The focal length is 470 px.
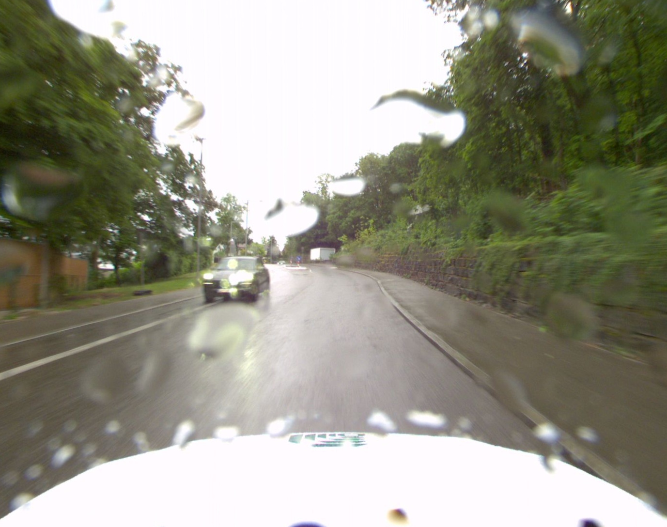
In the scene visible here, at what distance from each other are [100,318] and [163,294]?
7.30 meters

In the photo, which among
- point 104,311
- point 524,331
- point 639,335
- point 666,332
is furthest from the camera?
point 104,311

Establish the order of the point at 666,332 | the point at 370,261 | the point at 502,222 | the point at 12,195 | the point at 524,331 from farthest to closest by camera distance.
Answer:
the point at 370,261, the point at 502,222, the point at 12,195, the point at 524,331, the point at 666,332

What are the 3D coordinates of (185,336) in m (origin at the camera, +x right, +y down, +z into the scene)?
(-2.97, 1.44, 9.30)

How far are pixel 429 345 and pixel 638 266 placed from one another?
341 cm

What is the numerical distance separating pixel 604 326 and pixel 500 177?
74.7ft

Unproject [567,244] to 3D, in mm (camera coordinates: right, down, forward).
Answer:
(4642, -373, 9476)

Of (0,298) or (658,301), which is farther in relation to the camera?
(0,298)

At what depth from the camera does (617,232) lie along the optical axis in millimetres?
8222

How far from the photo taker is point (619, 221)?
8.44 metres

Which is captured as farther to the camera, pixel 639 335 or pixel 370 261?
pixel 370 261

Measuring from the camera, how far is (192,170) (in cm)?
3283

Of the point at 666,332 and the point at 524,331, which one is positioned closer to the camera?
the point at 666,332

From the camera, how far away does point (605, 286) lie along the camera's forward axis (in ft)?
25.4

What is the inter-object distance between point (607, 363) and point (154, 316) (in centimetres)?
1066

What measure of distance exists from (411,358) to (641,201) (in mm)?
4975

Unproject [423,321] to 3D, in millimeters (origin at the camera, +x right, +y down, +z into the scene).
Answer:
(2034, 1320, 10902)

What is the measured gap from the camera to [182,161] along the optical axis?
32458 millimetres

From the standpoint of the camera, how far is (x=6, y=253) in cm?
1151

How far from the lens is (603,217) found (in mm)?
8848

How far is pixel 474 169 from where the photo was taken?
2814cm

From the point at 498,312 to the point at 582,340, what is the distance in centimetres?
428

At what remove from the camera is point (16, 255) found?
1187 centimetres
